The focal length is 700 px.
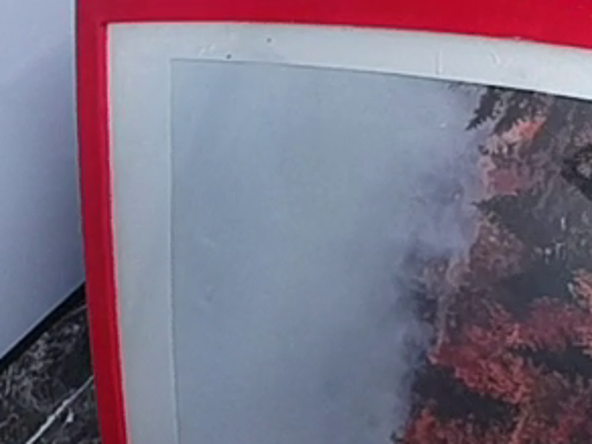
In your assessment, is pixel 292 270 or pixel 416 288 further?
pixel 292 270

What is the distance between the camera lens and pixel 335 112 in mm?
314

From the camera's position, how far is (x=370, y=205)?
0.316m

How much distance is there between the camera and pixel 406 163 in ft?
0.992

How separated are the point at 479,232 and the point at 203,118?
15.0 cm

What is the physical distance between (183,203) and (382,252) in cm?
11.6

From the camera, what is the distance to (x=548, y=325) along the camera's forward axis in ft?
0.931

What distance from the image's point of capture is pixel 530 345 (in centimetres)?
29.1

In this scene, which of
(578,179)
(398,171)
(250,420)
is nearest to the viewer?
(578,179)

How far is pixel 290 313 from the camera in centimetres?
35.2

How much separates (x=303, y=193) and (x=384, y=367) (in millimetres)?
93

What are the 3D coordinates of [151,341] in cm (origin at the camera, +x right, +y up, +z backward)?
(-8.8, -7.2, -41.0)

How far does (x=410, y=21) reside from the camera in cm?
28.5

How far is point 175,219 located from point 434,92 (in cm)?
16.3

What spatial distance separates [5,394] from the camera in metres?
0.560

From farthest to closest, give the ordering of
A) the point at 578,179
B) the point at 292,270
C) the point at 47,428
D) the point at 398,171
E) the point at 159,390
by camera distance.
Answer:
the point at 47,428 > the point at 159,390 > the point at 292,270 > the point at 398,171 > the point at 578,179

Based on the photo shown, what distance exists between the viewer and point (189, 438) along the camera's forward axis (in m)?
0.413

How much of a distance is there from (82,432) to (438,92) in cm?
38.9

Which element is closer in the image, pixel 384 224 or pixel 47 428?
pixel 384 224

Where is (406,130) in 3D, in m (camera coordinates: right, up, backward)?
(0.048, 0.040, -0.299)

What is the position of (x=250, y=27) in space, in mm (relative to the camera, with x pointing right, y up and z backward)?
(-21, 93, -325)

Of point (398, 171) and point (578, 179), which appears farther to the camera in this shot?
point (398, 171)

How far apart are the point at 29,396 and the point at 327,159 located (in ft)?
1.241
